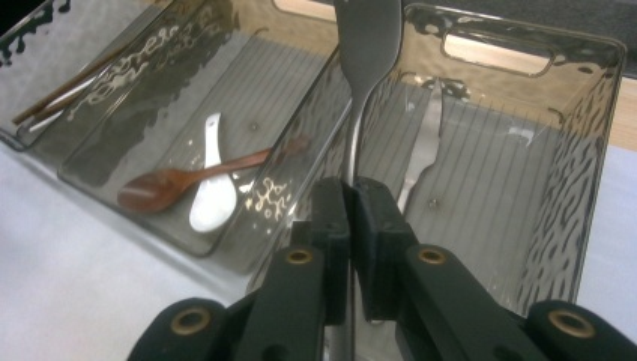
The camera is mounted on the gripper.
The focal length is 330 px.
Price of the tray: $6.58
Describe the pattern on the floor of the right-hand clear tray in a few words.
Parallel straight lines
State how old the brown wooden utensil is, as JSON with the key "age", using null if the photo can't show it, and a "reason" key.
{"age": null, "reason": "The photo does not show how old it is."}
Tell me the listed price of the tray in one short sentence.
The tray's listed price is $6.58.
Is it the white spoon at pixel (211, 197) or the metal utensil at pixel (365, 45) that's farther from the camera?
white spoon
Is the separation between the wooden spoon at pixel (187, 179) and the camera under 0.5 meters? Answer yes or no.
yes
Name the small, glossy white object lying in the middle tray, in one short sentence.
It is a white spoon.
